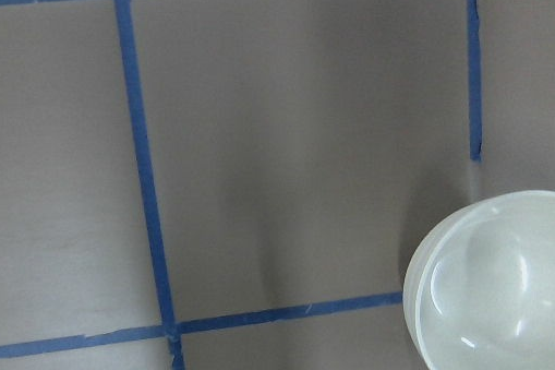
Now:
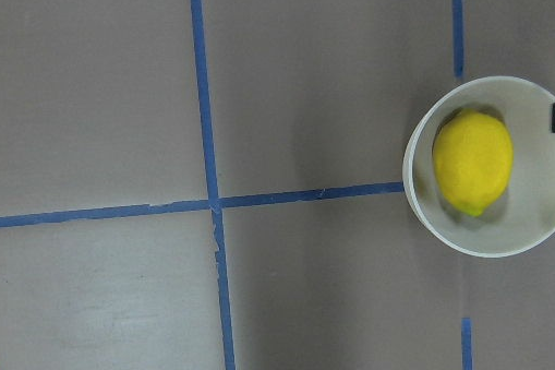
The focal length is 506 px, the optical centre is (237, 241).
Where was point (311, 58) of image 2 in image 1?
[290, 141]
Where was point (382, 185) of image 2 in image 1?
[382, 295]
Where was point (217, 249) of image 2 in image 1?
out of view
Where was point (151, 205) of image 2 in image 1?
[86, 336]
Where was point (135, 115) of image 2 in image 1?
[60, 222]
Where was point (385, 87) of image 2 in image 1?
[385, 175]
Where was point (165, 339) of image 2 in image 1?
out of view
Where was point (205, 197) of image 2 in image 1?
[158, 322]
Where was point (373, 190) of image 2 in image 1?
[371, 302]
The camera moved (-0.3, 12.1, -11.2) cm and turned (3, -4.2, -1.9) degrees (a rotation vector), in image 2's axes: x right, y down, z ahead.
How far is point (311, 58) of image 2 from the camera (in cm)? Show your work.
In image 1: (290, 141)
Lens distortion: small
Corrected for the turn = (290, 141) rotated by (-3, 4.2, 1.9) degrees = (330, 170)
Shift in y = 170 - 58 = 112 px
Pixels from centre = 170 - 241 = -71 px
Depth = (focal length × move down - pixels from centre × move ahead) / shift = (506 × 12.1 - (-71) × (-11.2)) / 112 = (6122.6 - 795.2) / 112 = 5327.4 / 112 = 47.6 cm
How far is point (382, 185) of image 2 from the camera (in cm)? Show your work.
In image 1: (382, 295)
Lens distortion: small
Corrected for the turn = (382, 295) rotated by (-3, 4.2, 1.9) degrees = (422, 329)
Shift in y = 329 - 185 = 144 px
Pixels from centre = 329 - 241 = 88 px
Depth = (focal length × move down - pixels from centre × move ahead) / shift = (506 × 12.1 - 88 × (-11.2)) / 144 = (6122.6 - (-985.6)) / 144 = 7108.2 / 144 = 49.4 cm
